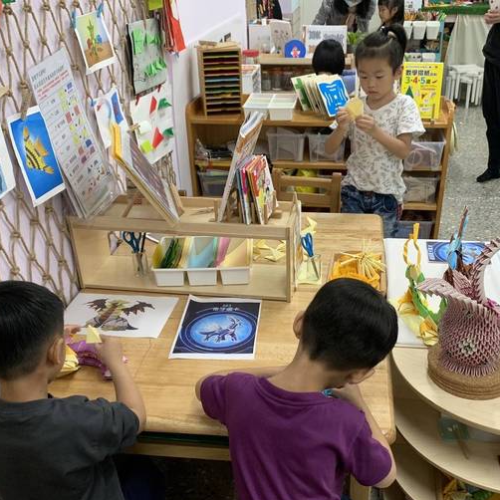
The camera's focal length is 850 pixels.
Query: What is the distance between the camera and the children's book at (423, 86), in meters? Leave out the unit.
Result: 3.164
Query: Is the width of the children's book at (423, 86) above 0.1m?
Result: Yes
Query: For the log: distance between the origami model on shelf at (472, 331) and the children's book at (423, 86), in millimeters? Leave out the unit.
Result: 1674
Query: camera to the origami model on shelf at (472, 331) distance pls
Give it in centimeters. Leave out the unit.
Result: 173.6
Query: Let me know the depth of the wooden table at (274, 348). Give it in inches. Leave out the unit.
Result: 71.9
